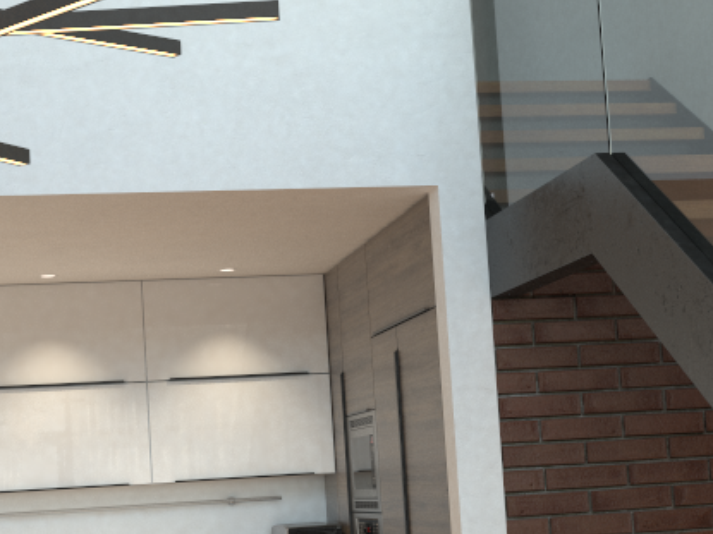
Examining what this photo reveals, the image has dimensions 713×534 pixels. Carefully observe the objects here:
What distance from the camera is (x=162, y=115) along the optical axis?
508 centimetres

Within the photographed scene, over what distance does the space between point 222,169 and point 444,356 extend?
987 millimetres

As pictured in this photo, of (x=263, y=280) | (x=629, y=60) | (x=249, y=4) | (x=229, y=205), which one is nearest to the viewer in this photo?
(x=249, y=4)

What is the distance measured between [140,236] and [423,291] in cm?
116

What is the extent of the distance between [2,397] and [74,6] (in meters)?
4.99

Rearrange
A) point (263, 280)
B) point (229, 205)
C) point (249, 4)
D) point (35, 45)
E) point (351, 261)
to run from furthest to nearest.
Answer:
point (263, 280), point (351, 261), point (229, 205), point (35, 45), point (249, 4)

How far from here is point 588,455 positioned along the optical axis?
5205 mm

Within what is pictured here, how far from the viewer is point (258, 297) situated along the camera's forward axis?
7168 mm

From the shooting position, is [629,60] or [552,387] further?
[552,387]

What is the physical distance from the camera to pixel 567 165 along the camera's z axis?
458 centimetres

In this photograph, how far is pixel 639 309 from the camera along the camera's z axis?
3.96m

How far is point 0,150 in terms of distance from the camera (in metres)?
2.54

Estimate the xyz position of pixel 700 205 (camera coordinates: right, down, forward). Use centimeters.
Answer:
(83, -15, 370)

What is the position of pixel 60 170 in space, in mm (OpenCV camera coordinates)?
(-964, -312, 4976)

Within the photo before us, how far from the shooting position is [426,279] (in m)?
5.42

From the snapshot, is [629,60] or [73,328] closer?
[629,60]

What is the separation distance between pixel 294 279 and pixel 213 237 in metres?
1.24

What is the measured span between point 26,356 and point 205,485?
1.08 m

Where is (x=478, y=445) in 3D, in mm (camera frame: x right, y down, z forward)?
(412, 604, 5132)

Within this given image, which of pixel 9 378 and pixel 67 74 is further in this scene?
pixel 9 378

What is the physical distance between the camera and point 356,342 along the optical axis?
660 cm

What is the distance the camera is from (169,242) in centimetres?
607

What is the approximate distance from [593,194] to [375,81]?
1232mm
